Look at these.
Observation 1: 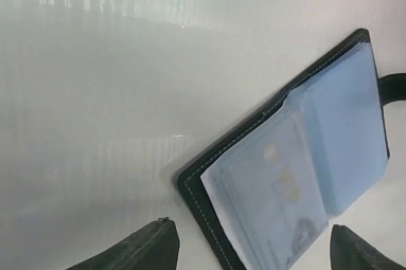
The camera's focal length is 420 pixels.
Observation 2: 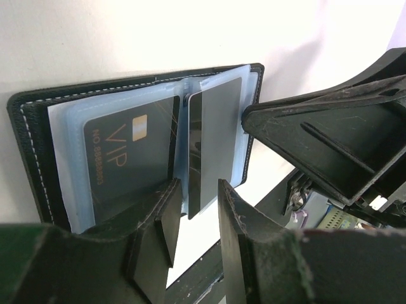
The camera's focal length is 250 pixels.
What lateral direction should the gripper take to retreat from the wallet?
Right
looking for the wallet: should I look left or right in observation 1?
Right
